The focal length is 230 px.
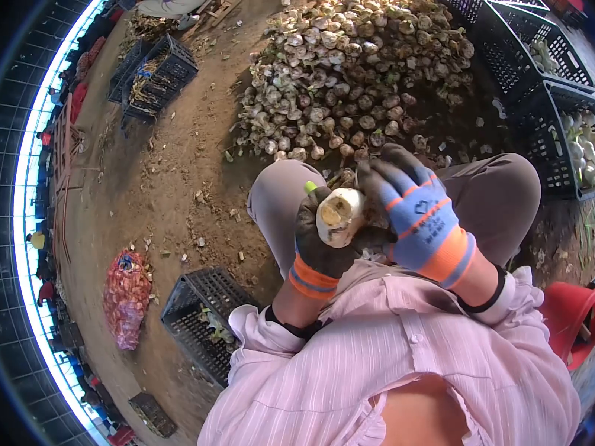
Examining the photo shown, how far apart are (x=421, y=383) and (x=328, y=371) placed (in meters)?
0.094

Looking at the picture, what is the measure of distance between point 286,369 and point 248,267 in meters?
0.674

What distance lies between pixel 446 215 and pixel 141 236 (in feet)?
4.711

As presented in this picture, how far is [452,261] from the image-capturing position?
6.82 inches

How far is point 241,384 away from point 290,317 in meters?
0.114

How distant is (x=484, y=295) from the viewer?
0.581 feet

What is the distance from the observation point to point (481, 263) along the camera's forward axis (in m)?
0.182

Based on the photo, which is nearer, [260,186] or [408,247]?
[408,247]

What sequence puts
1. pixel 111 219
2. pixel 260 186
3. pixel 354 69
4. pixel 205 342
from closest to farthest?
pixel 260 186
pixel 354 69
pixel 205 342
pixel 111 219

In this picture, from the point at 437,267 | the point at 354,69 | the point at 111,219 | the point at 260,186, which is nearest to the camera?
the point at 437,267

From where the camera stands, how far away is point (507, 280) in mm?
180

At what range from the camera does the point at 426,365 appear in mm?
139

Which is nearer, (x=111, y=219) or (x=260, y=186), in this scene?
(x=260, y=186)

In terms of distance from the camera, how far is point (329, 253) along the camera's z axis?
0.264m

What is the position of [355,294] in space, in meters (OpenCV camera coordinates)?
(0.090, 0.113, 0.338)

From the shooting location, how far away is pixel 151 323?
43.65 inches

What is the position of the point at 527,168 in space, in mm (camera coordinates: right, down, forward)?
(334, -80, 196)

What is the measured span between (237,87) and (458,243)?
1.020 metres

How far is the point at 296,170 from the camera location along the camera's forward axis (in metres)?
0.341

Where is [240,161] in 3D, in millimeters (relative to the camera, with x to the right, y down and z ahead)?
(-227, -238, 852)

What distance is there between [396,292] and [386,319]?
0.269ft

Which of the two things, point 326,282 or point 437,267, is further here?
point 326,282

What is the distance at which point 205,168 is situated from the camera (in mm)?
908
